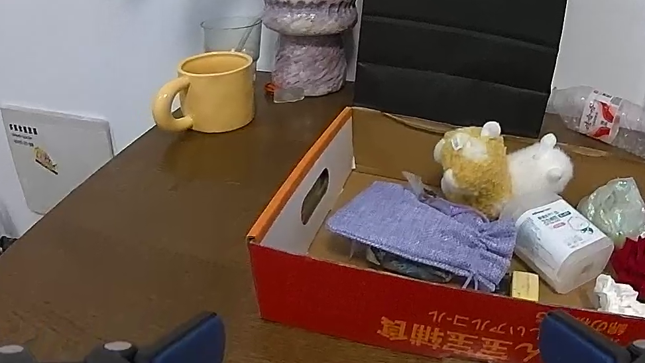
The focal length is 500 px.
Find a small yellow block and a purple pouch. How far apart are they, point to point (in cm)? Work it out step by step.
Small yellow block: pixel (526, 284), depth ≈ 36.9 cm
Purple pouch: pixel (427, 231), depth ≈ 36.1 cm
Difference across the image ≈ 9.0 cm
Depth difference = 36.9 − 36.1 = 0.8 cm
Straight-line distance = √(difference across the image² + depth difference²) = √(9.0² + 0.8²) = 9.0 cm
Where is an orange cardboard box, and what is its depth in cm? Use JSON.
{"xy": [294, 181], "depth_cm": 36.4}
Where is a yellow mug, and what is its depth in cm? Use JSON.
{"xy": [215, 91], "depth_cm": 55.3}
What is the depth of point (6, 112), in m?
1.00
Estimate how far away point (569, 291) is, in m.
0.38
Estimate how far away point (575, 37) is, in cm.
67.1
